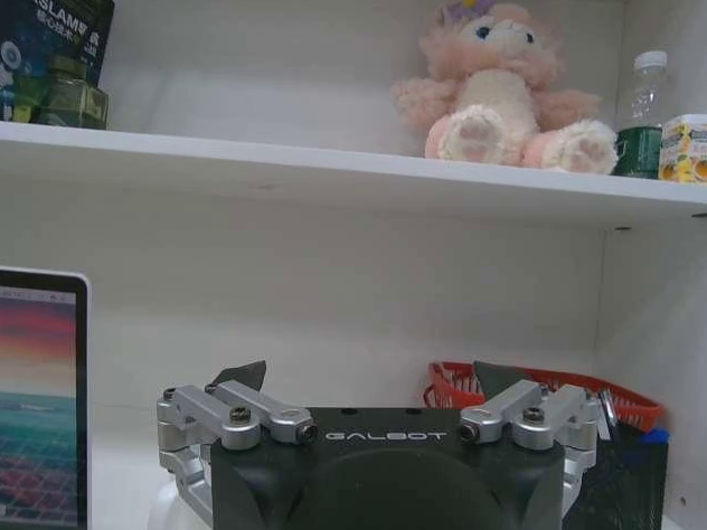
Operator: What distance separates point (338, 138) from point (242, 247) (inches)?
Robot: 8.5
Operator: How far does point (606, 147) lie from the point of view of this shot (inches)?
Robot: 17.1
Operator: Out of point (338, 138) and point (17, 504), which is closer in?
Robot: point (17, 504)
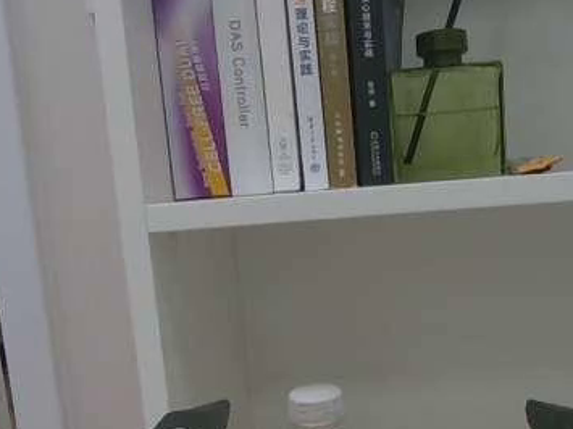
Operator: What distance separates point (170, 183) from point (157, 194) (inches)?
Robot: 1.0
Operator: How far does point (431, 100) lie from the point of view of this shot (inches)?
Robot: 19.7
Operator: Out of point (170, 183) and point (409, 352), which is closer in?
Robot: point (170, 183)
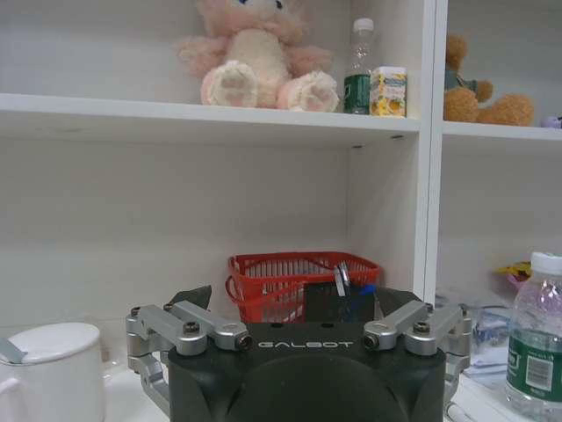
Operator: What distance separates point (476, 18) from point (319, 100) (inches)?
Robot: 21.7
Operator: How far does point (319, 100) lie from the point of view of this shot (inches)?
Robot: 18.6
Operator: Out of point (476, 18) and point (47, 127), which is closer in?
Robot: point (47, 127)
